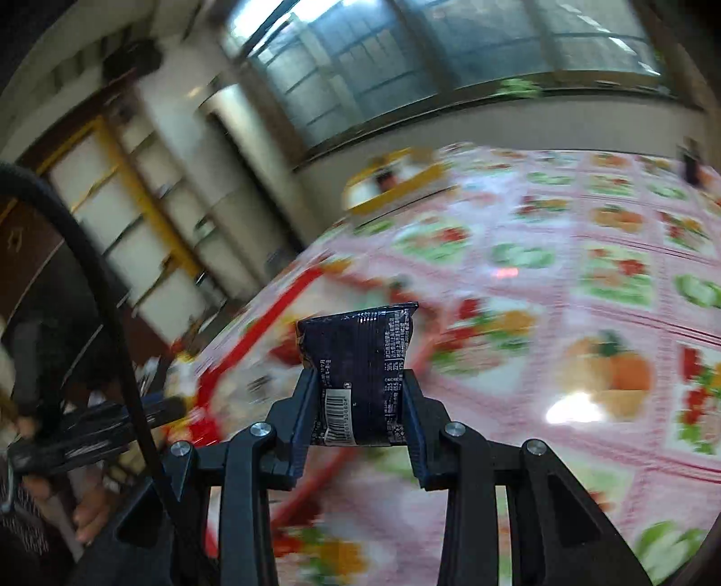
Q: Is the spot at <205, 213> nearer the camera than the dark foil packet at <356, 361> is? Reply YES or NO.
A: NO
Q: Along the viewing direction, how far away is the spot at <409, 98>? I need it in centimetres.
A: ~129.1 centimetres
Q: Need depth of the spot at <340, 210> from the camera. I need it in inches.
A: ~80.9 inches
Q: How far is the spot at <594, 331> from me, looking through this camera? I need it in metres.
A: ~0.173 metres
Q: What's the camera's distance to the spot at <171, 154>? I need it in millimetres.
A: ~1478 millimetres
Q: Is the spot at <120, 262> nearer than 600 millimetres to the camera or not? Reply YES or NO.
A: NO
